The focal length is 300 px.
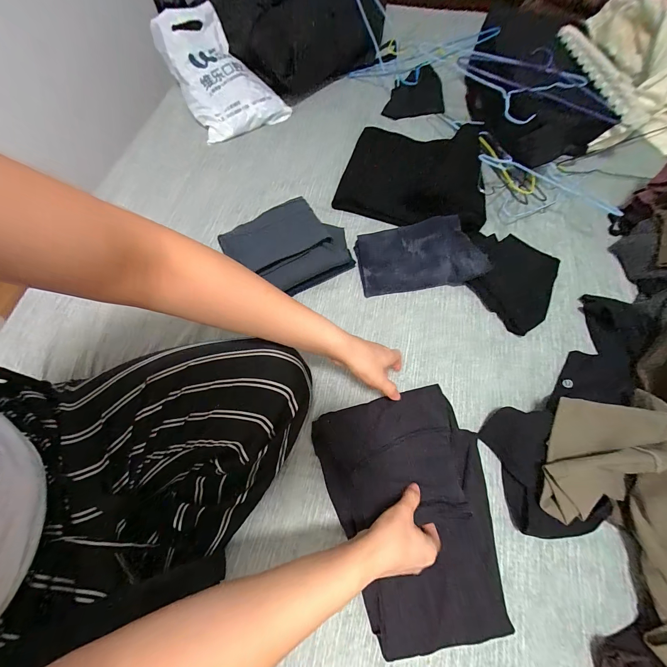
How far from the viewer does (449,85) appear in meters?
0.84

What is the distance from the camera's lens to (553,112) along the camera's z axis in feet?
2.01

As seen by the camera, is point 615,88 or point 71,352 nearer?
point 71,352

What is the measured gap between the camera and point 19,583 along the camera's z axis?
0.30 metres

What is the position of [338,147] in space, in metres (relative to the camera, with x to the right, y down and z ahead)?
(0.013, -0.455, 0.742)

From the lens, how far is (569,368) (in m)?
0.52

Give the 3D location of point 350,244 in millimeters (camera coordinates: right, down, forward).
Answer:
(35, -187, 638)

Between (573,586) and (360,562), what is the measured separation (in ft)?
1.04

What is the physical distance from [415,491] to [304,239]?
16.85 inches

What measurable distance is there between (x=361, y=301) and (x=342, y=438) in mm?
248

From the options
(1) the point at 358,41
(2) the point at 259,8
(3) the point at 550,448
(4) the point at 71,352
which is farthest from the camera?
(1) the point at 358,41

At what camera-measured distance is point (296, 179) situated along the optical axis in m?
0.68

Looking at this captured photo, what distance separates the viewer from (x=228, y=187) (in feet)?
2.26

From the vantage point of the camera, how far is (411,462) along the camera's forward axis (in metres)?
0.42

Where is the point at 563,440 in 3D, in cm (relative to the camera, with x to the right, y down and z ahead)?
(31.3, 14.6, 41.3)

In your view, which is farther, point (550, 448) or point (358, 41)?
point (358, 41)

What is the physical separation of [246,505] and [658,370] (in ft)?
2.03

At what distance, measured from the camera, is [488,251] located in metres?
0.56

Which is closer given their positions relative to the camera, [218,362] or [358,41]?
[218,362]

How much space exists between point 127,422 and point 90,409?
56mm

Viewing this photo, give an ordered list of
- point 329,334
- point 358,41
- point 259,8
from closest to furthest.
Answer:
point 329,334
point 259,8
point 358,41

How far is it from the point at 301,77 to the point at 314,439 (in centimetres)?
119.3

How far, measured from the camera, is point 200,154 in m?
0.73
